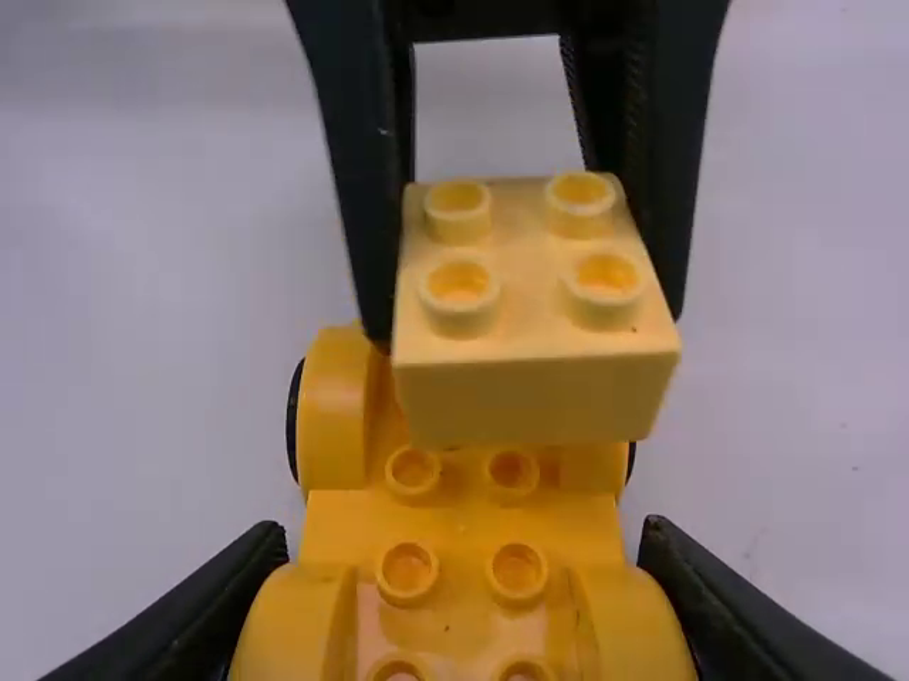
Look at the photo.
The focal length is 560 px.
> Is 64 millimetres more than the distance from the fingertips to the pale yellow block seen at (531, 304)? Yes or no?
Yes
